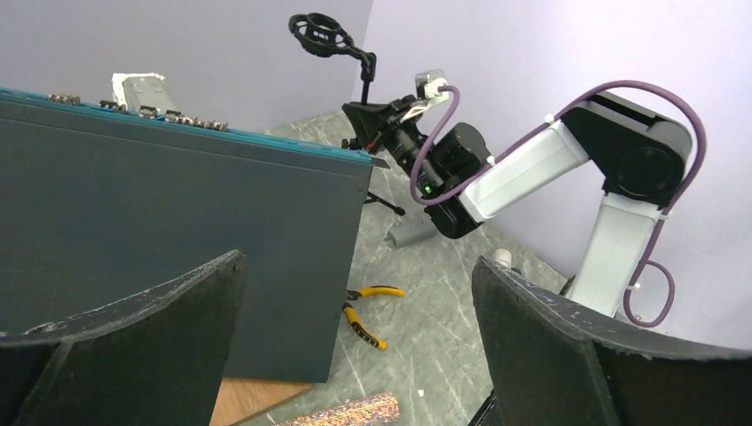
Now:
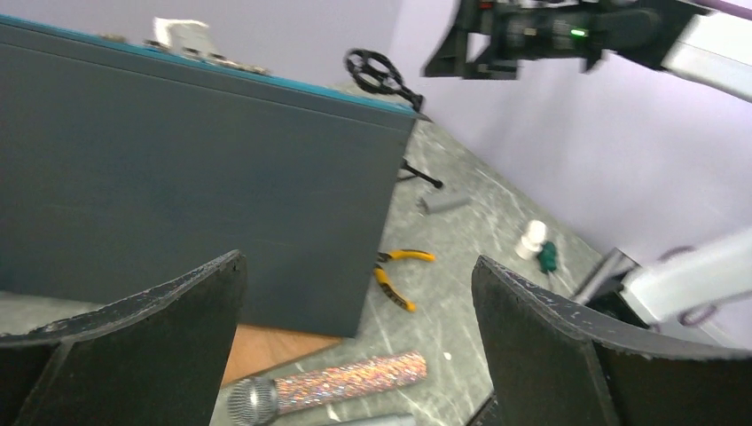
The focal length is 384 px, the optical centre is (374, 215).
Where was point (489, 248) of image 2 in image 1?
[457, 278]
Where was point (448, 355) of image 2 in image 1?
[421, 392]
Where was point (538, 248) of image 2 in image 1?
hidden
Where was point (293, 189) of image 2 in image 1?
[256, 239]
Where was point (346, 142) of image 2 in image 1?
[306, 191]
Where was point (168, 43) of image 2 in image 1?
[124, 99]
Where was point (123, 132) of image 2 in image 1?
[77, 192]
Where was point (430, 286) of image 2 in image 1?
[401, 321]
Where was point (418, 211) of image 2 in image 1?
[386, 245]
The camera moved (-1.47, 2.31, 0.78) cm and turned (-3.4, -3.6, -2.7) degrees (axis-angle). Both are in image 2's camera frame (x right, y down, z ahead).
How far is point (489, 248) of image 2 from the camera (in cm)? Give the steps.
Match in image 1: (457, 278)
Lens distortion: small
Without the rotation = (457, 278) rotated by (3.4, 3.6, 2.7) degrees = (479, 260)
Parallax in y = 260 - 248 = 12 px
Pixels from centre = 260 - 215 = 45 px
Depth = (focal length · move down - pixels from centre · move ahead) / parallax = (384 · 2.31 - 45 · 0.78) / 12 = (887.04 - 35.1) / 12 = 851.94 / 12 = 71.0 cm
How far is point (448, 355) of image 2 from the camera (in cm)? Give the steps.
Match in image 1: (421, 392)
Lens distortion: small
Without the rotation = (421, 392) rotated by (3.4, 3.6, 2.7) degrees = (436, 369)
Parallax in y = 369 - 355 = 14 px
Pixels from centre = 369 - 215 = 154 px
Depth = (focal length · move down - pixels from centre · move ahead) / parallax = (384 · 2.31 - 154 · 0.78) / 14 = (887.04 - 120.12) / 14 = 766.92 / 14 = 54.8 cm
